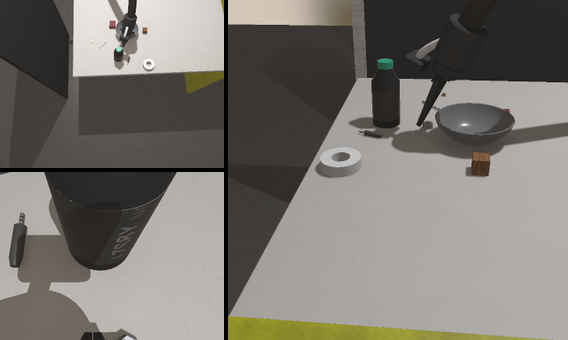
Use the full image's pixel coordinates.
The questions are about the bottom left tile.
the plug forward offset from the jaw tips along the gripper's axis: 2.8cm
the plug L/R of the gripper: left
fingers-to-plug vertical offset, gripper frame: up 6.1cm
